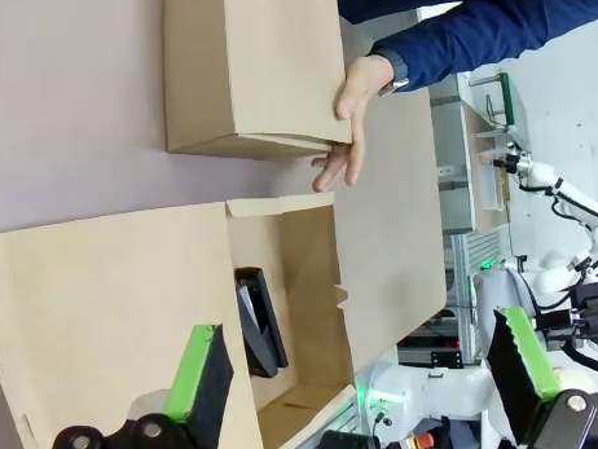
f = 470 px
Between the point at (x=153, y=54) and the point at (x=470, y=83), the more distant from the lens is the point at (x=470, y=83).
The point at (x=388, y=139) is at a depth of 89.6 centimetres.
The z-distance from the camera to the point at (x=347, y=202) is 73.4 centimetres.
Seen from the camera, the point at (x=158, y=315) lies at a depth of 31.4 centimetres.
